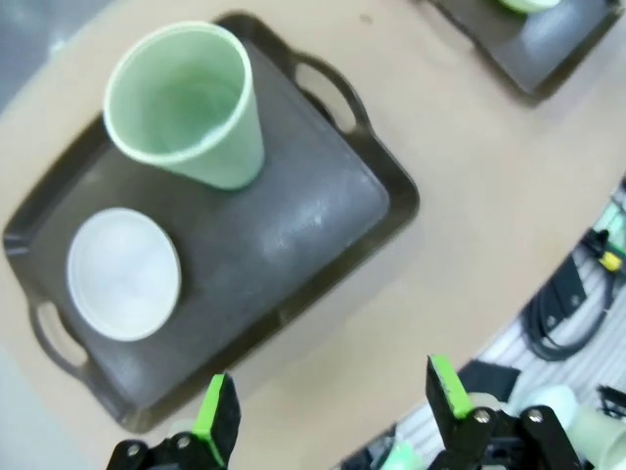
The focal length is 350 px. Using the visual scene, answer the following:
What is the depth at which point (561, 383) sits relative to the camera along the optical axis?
0.546 m

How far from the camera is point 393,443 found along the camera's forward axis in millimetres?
499

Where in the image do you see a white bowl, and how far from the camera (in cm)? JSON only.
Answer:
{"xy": [122, 275], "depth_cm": 30.7}

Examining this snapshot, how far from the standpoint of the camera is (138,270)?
1.010ft

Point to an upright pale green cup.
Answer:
(186,108)

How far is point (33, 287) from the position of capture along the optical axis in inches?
11.95

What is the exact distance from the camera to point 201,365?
1.057 ft

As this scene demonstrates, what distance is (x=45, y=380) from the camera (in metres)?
0.305

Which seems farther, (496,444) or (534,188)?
(534,188)

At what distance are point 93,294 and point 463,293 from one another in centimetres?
38.8

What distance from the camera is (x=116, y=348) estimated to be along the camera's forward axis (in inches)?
12.43

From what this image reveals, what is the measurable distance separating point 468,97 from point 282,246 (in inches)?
10.82

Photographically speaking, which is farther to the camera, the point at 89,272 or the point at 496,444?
the point at 89,272

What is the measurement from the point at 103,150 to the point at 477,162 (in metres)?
0.405

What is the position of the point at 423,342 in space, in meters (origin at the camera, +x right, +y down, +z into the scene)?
(0.125, 0.107, 0.358)

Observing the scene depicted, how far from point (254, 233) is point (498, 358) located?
1.517 ft

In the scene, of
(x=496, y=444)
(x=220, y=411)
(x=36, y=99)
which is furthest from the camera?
(x=36, y=99)

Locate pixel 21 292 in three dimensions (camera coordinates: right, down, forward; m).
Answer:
(-0.318, 0.055, 0.301)

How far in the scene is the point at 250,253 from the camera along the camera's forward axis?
0.330m
